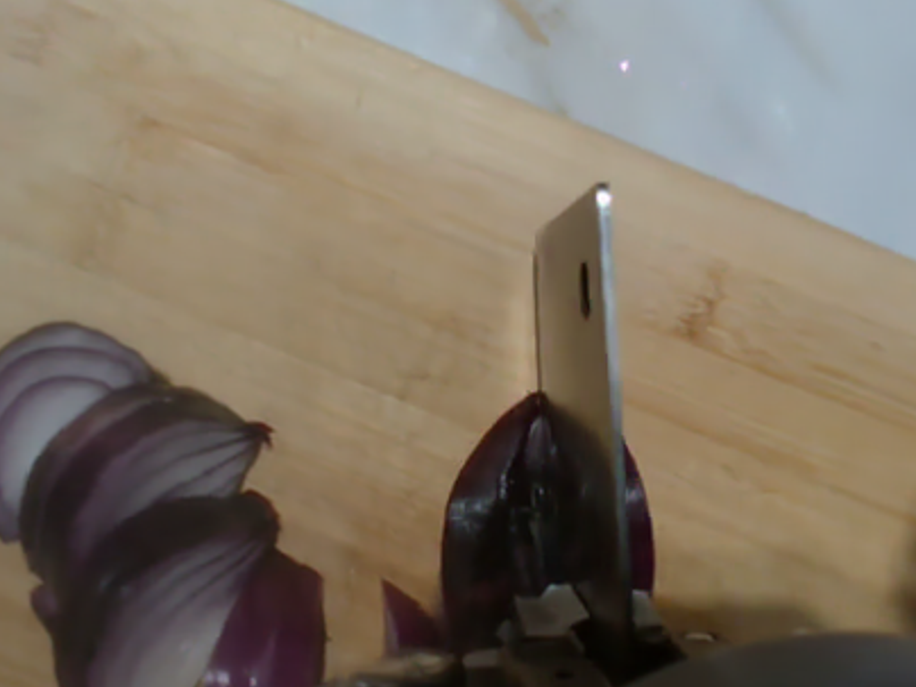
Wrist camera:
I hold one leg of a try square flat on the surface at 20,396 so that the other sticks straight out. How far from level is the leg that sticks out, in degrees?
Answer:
62 deg
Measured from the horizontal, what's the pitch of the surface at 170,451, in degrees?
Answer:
52 deg
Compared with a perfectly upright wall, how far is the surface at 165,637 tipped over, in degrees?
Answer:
54 deg
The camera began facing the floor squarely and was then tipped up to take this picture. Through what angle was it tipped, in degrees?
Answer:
5 deg
